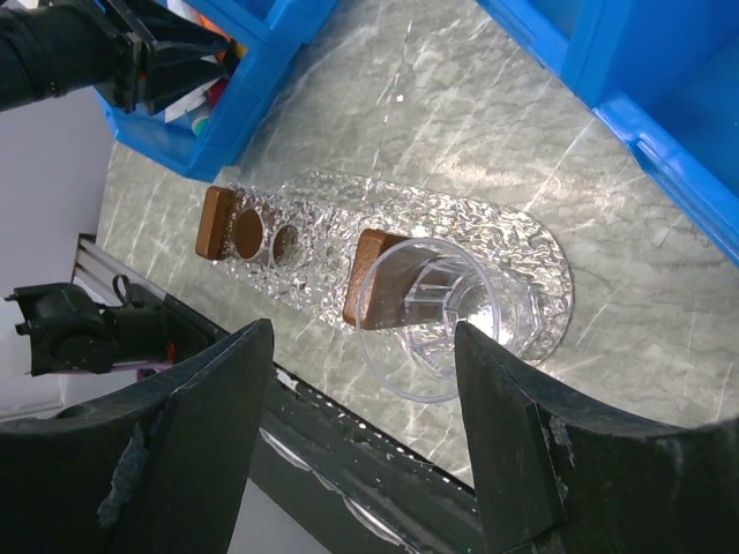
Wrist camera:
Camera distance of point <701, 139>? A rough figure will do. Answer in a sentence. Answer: That's 0.24 m.
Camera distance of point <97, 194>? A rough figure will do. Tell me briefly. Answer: Maybe 0.72 m.
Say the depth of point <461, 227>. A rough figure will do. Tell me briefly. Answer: Somewhere near 0.32 m.
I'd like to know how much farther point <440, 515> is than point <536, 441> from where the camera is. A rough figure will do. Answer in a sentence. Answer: Depth difference is 0.25 m.
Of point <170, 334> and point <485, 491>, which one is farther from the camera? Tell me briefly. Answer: Farther: point <170, 334>
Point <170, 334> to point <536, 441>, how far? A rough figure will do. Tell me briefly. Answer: About 0.54 m apart.
